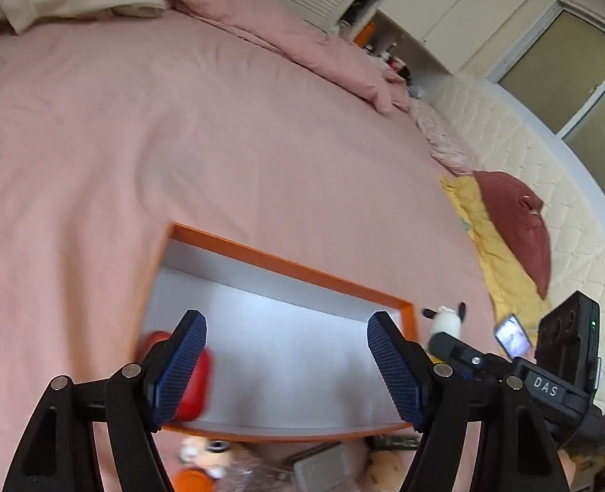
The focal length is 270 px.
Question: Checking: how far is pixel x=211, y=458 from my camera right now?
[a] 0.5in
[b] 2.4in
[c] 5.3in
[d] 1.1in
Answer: c

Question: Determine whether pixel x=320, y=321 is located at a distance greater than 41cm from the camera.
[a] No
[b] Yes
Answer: a

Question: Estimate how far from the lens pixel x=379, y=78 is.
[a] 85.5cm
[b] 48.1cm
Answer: a

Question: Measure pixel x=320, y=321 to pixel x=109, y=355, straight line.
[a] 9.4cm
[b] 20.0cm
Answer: b

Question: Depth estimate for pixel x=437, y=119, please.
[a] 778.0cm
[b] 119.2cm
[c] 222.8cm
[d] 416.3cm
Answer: b

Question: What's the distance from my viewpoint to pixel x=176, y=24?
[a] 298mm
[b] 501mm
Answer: b

